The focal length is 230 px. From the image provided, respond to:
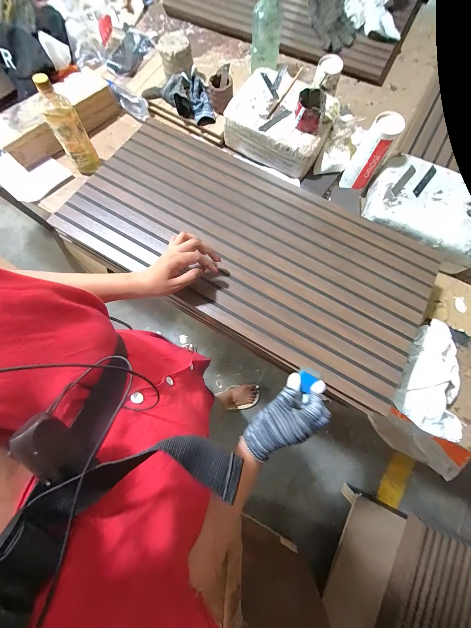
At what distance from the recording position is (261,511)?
1190mm

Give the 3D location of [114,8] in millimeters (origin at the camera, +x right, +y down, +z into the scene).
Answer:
(-417, -1053, 801)

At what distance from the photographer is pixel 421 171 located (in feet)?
1.845

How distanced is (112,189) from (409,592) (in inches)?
73.61

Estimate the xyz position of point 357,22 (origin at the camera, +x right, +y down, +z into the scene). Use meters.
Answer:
(0.379, -0.906, 0.724)

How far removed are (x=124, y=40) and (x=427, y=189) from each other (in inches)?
41.19

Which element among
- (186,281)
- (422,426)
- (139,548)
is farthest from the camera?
(422,426)

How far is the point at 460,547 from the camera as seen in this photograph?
1.035m

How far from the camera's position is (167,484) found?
0.191 m

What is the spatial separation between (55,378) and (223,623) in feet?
3.488

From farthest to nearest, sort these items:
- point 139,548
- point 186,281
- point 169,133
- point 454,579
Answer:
point 454,579
point 169,133
point 186,281
point 139,548

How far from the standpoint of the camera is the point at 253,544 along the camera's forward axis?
1.118m

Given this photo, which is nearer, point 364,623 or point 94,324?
point 94,324

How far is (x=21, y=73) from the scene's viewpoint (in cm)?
67.5

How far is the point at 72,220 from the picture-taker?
0.505 metres

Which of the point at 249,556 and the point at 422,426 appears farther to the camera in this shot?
the point at 249,556

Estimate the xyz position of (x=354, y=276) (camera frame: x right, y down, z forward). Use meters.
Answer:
(0.248, -0.079, 0.484)

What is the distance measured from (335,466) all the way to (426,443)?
1.499 ft

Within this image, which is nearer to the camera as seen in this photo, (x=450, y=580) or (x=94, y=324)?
(x=94, y=324)

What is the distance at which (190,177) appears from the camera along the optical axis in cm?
55.6

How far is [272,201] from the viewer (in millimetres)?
530

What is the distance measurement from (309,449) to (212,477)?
4.276ft

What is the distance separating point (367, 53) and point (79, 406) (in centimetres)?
116.7
